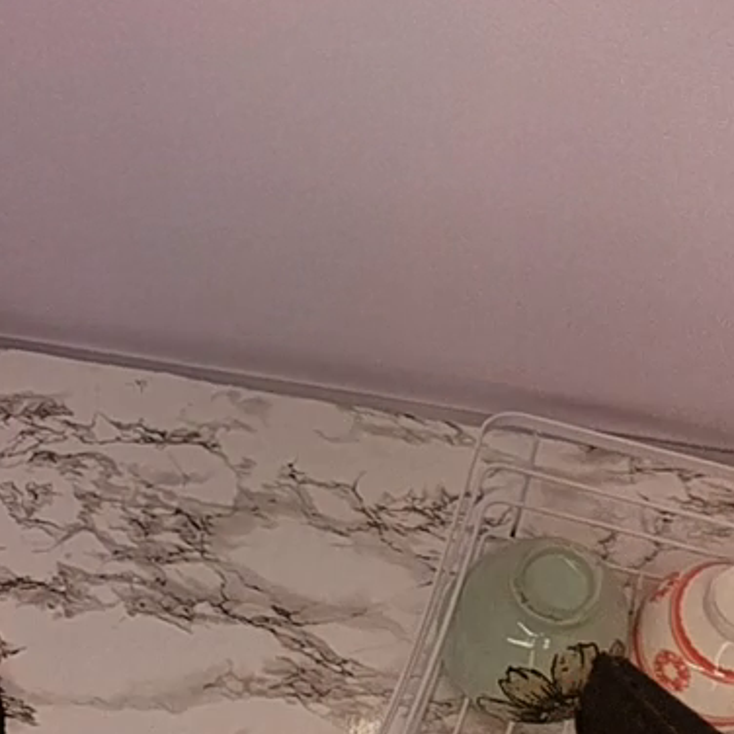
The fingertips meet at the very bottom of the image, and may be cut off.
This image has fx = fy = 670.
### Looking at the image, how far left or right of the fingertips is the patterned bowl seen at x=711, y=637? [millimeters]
234 mm right

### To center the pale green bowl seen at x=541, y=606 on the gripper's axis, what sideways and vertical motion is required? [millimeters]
135 mm right, 157 mm down

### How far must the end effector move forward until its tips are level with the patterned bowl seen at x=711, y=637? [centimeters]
14 cm

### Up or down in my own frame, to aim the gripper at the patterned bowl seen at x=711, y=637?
down

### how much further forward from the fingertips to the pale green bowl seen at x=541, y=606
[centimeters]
17 cm

